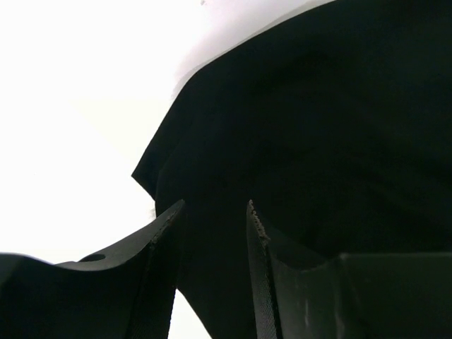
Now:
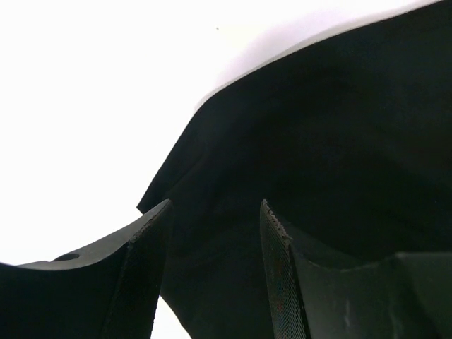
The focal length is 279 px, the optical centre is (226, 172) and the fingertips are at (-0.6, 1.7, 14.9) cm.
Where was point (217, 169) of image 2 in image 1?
[208, 138]
